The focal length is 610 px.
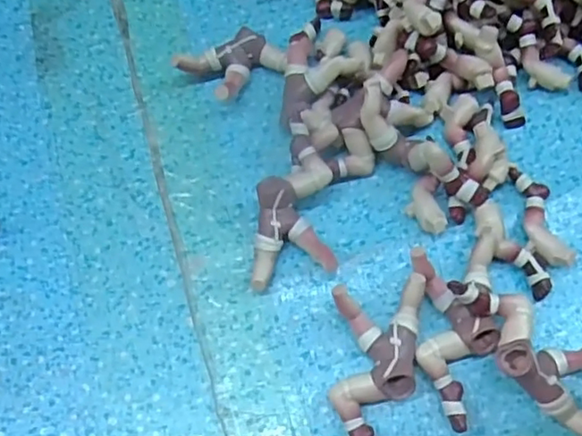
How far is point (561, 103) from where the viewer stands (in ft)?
0.758

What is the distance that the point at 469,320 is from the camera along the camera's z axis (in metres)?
0.188

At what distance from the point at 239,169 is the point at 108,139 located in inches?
2.01

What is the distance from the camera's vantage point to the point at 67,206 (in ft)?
0.713

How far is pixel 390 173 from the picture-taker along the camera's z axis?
0.220 m

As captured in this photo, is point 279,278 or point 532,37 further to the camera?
point 532,37

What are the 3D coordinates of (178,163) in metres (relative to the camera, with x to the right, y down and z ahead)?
(-0.041, -0.020, 0.223)

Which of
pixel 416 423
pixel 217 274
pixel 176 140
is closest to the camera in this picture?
pixel 416 423

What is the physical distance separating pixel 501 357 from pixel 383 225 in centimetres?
5.9

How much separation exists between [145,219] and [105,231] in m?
0.014

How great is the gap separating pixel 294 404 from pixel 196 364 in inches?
1.32

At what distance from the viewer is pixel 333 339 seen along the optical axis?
0.197 meters

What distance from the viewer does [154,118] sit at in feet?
0.760

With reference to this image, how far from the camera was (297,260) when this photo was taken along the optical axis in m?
0.207

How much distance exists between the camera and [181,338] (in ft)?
0.647

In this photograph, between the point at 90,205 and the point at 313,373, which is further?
the point at 90,205

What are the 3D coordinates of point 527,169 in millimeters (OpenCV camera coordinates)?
(86, -18, 219)

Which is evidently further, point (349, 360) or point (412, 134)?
point (412, 134)

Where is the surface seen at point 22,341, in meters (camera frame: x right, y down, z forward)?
(-0.088, 0.041, 0.199)

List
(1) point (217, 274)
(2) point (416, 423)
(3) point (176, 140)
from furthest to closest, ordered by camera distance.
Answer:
1. (3) point (176, 140)
2. (1) point (217, 274)
3. (2) point (416, 423)

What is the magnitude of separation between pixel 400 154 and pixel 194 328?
9.2 centimetres

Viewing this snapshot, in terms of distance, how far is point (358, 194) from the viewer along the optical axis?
0.218 meters

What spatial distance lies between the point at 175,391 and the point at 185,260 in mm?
44
